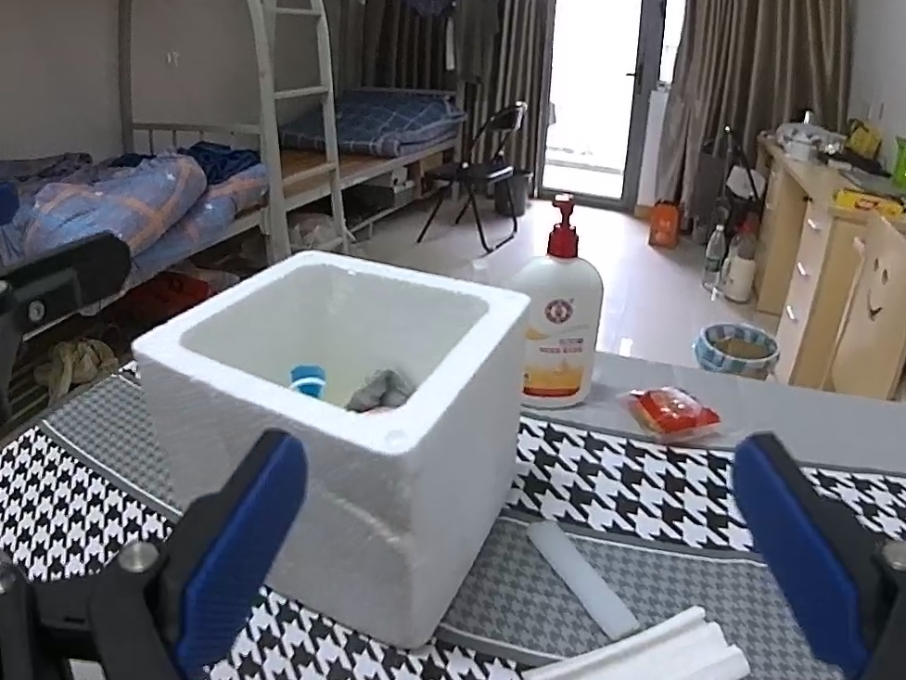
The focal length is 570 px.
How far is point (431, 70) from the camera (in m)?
3.786
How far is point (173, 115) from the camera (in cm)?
245.9
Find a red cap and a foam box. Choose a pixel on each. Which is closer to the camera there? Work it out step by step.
Red cap: pixel (565, 239), depth ≈ 46.5 cm
Foam box: pixel (405, 495), depth ≈ 22.1 cm
Compare the depths: 22.1 < 46.5
Closer: foam box
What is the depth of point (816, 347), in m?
1.607
